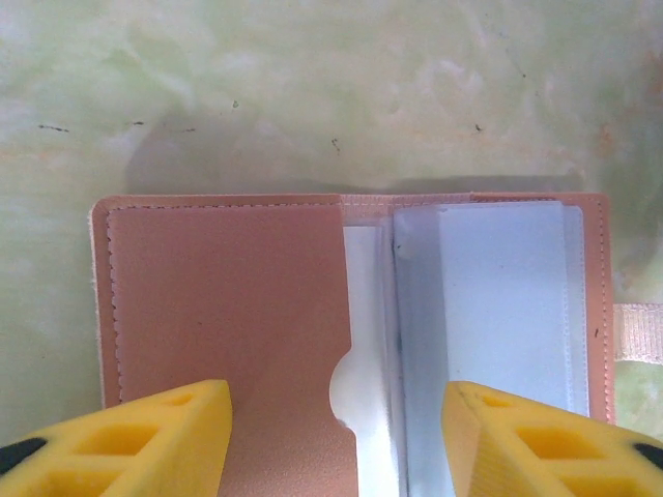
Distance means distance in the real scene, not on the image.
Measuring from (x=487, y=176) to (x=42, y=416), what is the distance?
139mm

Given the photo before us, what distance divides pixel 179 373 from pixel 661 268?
0.199m

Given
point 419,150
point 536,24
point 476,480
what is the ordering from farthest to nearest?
point 536,24, point 419,150, point 476,480

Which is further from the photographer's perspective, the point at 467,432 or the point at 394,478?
the point at 394,478

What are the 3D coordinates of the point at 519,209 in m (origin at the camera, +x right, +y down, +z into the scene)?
(0.058, -0.012, 0.125)

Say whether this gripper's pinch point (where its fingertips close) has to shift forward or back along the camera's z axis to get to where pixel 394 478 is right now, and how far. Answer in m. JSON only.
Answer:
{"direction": "forward", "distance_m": 0.025}

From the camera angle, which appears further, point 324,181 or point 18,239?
point 324,181

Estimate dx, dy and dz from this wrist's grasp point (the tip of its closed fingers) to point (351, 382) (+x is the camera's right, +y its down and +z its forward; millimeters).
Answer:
(5, 8, 20)

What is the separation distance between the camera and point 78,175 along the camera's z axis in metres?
0.090

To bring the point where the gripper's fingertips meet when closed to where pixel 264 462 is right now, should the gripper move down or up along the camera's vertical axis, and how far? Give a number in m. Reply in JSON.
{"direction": "down", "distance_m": 0.022}

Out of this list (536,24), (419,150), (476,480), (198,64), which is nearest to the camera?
(476,480)

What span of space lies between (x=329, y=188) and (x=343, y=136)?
0.016 meters

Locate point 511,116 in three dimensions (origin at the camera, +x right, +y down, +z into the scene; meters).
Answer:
(0.063, -0.046, 0.142)

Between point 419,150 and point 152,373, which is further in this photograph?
point 419,150

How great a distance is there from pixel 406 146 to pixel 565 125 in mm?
73

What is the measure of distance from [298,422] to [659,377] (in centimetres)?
16.9

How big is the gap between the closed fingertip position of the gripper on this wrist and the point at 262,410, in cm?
2.0

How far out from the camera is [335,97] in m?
0.115

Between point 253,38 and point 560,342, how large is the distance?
0.132 metres

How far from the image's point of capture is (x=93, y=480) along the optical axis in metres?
0.058

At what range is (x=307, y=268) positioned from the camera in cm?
10.2

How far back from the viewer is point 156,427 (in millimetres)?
70

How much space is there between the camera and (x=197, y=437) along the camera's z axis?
0.073 metres

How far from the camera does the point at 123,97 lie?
9.4cm

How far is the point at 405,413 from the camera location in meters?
0.120

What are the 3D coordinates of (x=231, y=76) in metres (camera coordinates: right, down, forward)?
(-0.026, -0.044, 0.103)

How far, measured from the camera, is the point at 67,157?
89 millimetres
